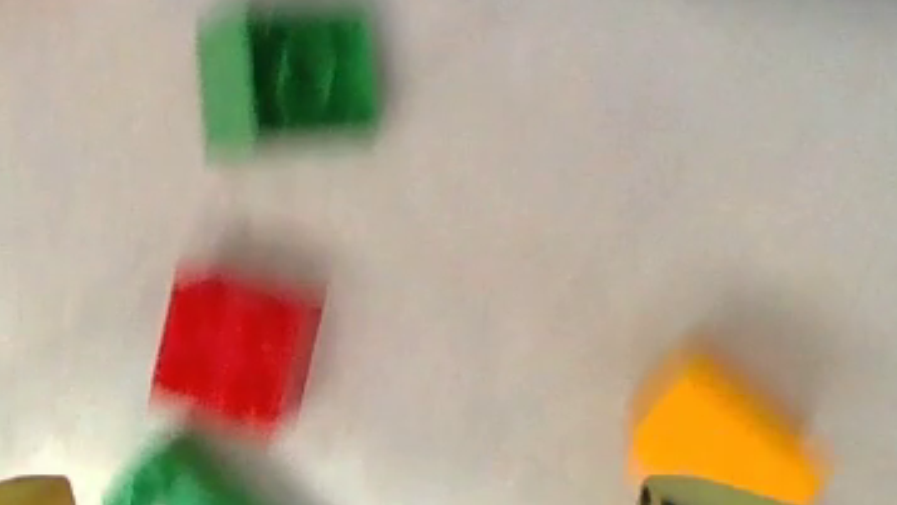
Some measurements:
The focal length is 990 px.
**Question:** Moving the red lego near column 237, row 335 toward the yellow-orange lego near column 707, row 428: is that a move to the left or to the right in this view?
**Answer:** Right.

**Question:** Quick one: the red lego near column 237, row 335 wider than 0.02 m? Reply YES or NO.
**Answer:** YES.

